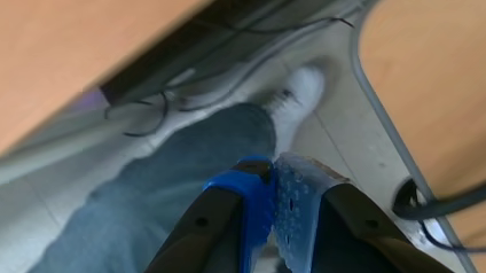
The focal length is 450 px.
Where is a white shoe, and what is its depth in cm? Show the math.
Location: (291, 106)
Edges: (273, 95), (307, 116)
Size in the image = √((307 - 273)² + (116 - 95)²) = 40 px
Physical size ≈ 9.8 cm
Depth = focal length · physical size / size in the image = 450 · 9.8 / 40 = 110.2 cm
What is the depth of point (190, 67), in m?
0.712
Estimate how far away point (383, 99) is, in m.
0.382
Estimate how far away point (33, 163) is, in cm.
67.7
